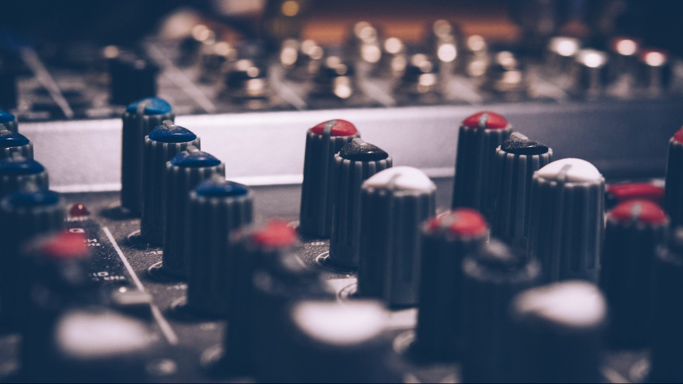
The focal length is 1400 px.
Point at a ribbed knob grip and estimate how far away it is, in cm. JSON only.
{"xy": [393, 234], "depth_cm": 17.2}
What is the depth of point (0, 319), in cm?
16.4
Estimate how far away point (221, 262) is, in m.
0.168
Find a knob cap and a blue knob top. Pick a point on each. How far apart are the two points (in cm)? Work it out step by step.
Knob cap: pixel (444, 279), depth ≈ 16.0 cm
Blue knob top: pixel (221, 188), depth ≈ 16.8 cm
Offset in the image plane ≈ 2.8 cm
Depth offset = 16.8 - 16.0 = 0.8 cm
Total distance = √(offset in the image plane² + depth offset²) = √(2.8² + 0.8²) = 2.9 cm
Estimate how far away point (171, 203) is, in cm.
18.1
